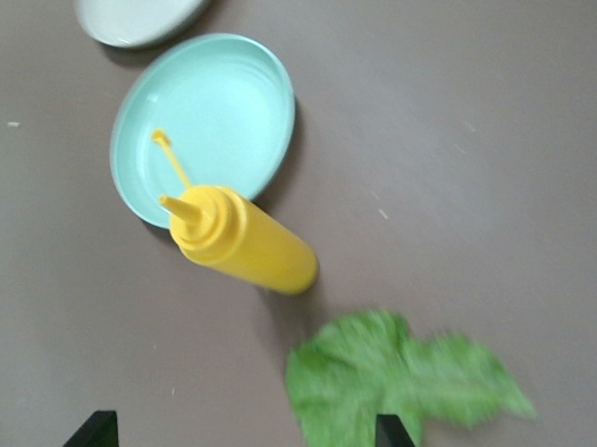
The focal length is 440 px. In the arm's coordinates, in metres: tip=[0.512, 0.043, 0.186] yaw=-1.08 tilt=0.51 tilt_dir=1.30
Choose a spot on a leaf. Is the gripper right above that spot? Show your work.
Leaf: pixel (363, 369)
Spot straight below the gripper: (356, 393)
Gap right in the image ~ 0.008 m
Gap up in the image ~ 0.017 m
Image right, in the arm's axes = (cos(yaw), sin(yaw)) = (cos(-1.08), sin(-1.08)) = (0.471, -0.882)
Image up, in the arm's axes = (-sin(yaw), cos(yaw)) = (0.882, 0.471)
Move = gap right * image right + gap up * image up = 0.008 * (0.471, -0.882) + 0.017 * (0.882, 0.471) = (0.019, 0.001) m
Target = tip + move = (0.512, 0.043) + (0.019, 0.001) = (0.531, 0.044) m
Length of the move = sqrt(0.019**2 + 0.001**2) = 0.019 m
Lined up (within 0.02 m)? 0.019 < 0.02, so yes
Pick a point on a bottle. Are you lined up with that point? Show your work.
Bottle: pixel (223, 233)
Spot straight below the gripper: (356, 393)
Gap right in the image ~ -0.036 m
Gap up in the image ~ 0.091 m
Image right, in the arm's axes = (cos(yaw), sin(yaw)) = (cos(-1.08), sin(-1.08)) = (0.471, -0.882)
Image up, in the arm's axes = (-sin(yaw), cos(yaw)) = (0.882, 0.471)
Move = gap right * image right + gap up * image up = -0.036 * (0.471, -0.882) + 0.091 * (0.882, 0.471) = (0.063, 0.075) m
Target = tip + move = (0.512, 0.043) + (0.063, 0.075) = (0.575, 0.118) m
Length of the move = sqrt(0.063**2 + 0.075**2) = 0.098 m
Lined up (within 0.02 m)? 0.098 >= 0.02, so no
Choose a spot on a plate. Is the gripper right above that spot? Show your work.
Plate: pixel (217, 92)
Spot straight below the gripper: (356, 393)
Gap right in the image ~ -0.125 m
Gap up in the image ~ 0.290 m
Image right, in the arm's axes = (cos(yaw), sin(yaw)) = (cos(-1.08), sin(-1.08)) = (0.471, -0.882)
Image up, in the arm's axes = (-sin(yaw), cos(yaw)) = (0.882, 0.471)
Move = gap right * image right + gap up * image up = -0.125 * (0.471, -0.882) + 0.290 * (0.882, 0.471) = (0.197, 0.247) m
Target = tip + move = (0.512, 0.043) + (0.197, 0.247) = (0.709, 0.290) m
Length of the move = sqrt(0.197**2 + 0.247**2) = 0.316 m
Lined up (within 0.02 m)? 0.316 >= 0.02, so no
